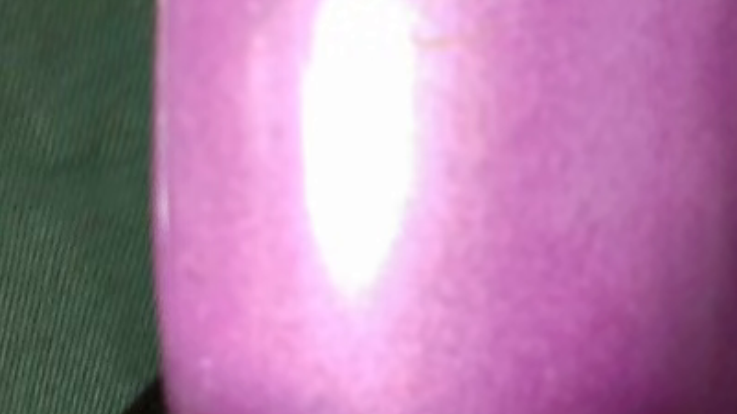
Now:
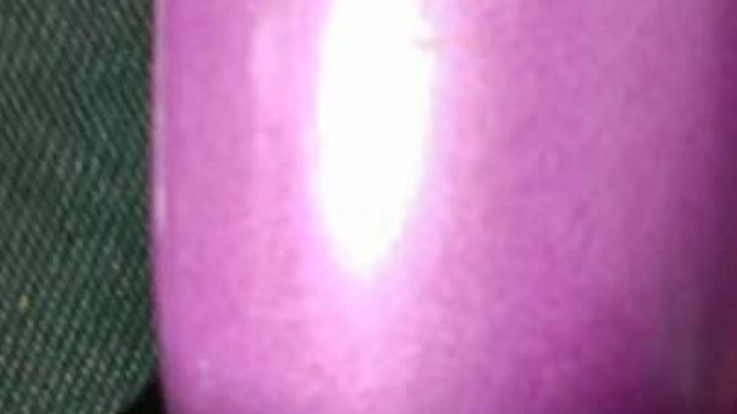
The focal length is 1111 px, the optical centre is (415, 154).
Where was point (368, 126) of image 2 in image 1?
moved
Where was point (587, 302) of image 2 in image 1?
moved
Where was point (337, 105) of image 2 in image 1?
moved
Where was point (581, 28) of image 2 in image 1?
moved
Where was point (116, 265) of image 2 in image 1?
out of view
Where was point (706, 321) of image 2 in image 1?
moved
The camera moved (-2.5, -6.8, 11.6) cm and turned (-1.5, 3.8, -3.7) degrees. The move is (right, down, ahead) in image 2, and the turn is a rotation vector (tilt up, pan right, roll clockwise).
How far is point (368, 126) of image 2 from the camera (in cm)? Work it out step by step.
Same point in image 1: it moved, so can't triangulate
Estimated depth ~ 7.6 cm
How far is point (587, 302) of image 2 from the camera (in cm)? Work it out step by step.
Same point in image 1: it moved, so can't triangulate
Estimated depth ~ 7.8 cm
